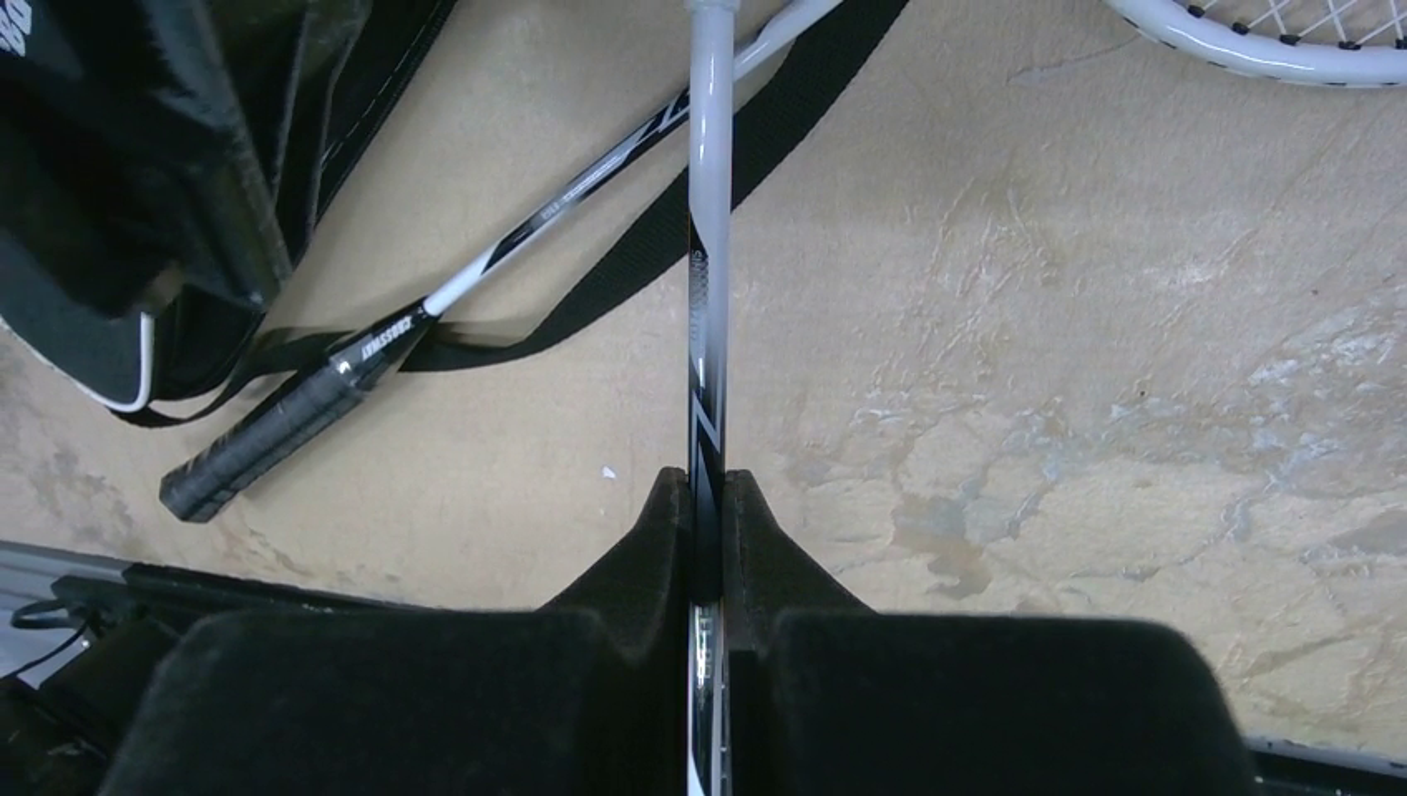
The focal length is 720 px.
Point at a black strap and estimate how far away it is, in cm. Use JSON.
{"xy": [828, 57], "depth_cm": 18.5}
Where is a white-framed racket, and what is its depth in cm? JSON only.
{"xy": [1316, 42], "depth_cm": 15.6}
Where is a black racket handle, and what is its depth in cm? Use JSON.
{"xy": [324, 390], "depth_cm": 27.9}
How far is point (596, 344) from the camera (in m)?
0.255
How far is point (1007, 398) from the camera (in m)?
0.219
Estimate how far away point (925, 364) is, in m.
0.222
